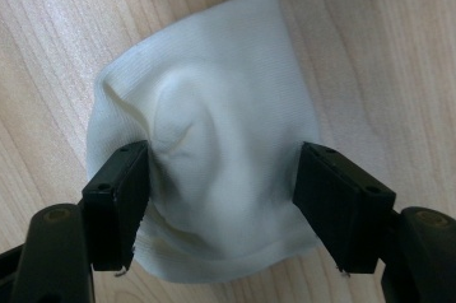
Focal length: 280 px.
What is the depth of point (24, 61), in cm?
10.5
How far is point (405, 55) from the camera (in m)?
0.108
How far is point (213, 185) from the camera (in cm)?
9.4
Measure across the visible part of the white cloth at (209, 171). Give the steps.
Physical span ≈ 9.3 cm
Opposite edges: (163, 30), (243, 275)
Span in pixels = √((243 − 163)² + (275 − 30)²) = 258 px
